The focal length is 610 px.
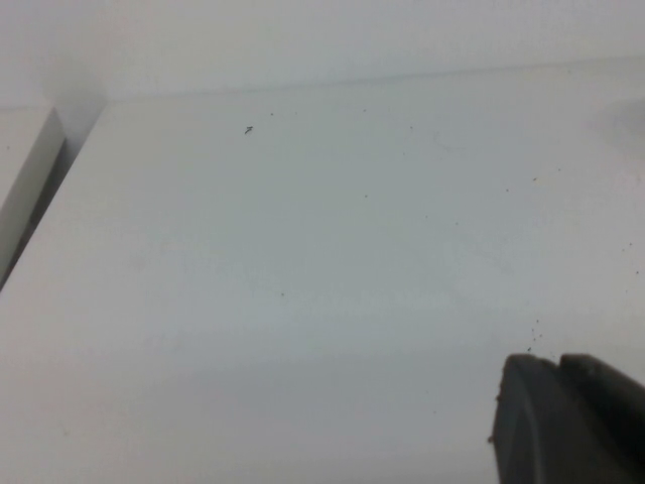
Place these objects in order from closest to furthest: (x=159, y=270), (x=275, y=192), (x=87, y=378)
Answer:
(x=87, y=378)
(x=159, y=270)
(x=275, y=192)

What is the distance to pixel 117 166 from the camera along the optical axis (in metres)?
0.48

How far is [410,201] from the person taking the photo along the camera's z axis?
41.5cm

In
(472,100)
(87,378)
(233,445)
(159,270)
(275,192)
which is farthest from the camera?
(472,100)

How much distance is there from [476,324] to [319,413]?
0.10m

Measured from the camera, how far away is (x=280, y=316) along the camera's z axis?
345 mm

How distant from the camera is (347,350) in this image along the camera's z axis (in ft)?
1.05

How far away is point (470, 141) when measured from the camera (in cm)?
46.2

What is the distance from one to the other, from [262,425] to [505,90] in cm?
36.1

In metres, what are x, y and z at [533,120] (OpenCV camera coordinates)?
(0.166, -0.100, 0.474)

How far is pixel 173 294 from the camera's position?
0.36 metres

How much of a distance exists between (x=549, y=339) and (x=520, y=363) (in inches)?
8.88

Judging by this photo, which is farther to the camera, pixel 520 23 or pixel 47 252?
pixel 520 23

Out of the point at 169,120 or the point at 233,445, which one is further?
the point at 169,120

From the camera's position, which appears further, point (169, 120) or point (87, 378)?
point (169, 120)

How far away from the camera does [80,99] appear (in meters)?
0.56

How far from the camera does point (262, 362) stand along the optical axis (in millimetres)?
320

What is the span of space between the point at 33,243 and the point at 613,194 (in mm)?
383

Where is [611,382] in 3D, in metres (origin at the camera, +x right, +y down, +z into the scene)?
(0.047, 0.021, 0.099)

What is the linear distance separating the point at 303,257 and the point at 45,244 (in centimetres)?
17.7

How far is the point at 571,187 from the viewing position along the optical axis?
0.41 meters

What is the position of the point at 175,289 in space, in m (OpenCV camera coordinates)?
(-0.086, 0.024, 0.368)

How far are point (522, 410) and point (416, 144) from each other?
387 millimetres
